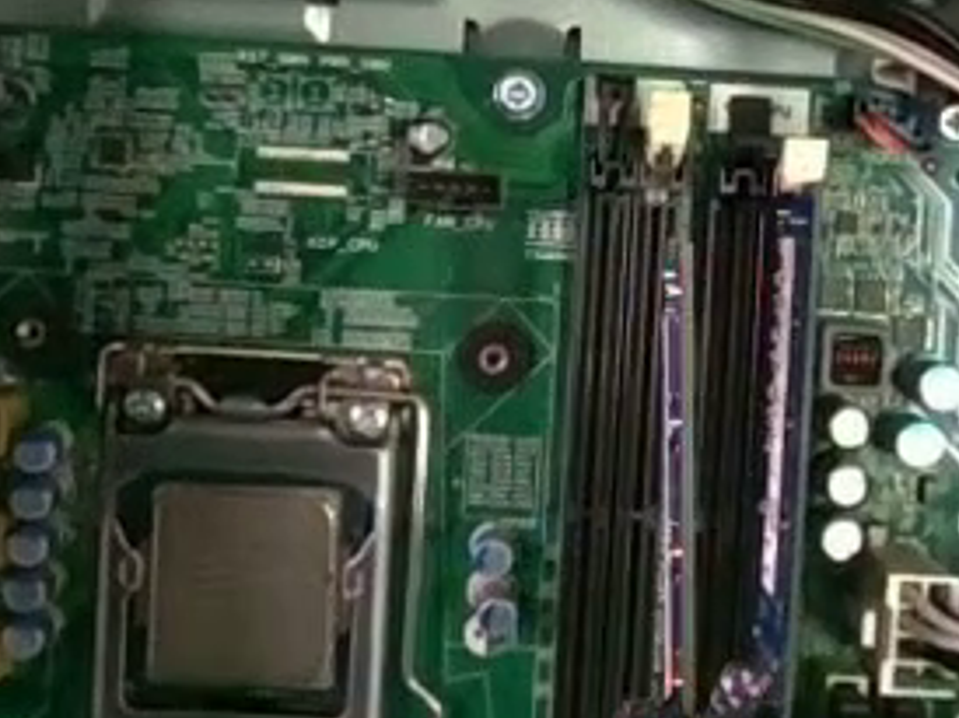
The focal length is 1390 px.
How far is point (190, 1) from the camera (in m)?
0.230
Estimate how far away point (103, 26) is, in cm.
22.9
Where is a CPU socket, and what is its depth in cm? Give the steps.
Pixel: (264, 474)
Edge pixels: (102, 566), (406, 578)
Size in pixels = sqrt((406 - 102)^2 + (578 - 566)^2) = 304 px
Real size ≈ 4.8 cm
Distance = focal length * real size / size in pixels = 1390 * 4.8 / 304 = 21.9 cm
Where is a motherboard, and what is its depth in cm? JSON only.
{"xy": [131, 478], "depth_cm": 22.1}
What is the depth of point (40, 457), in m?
0.218
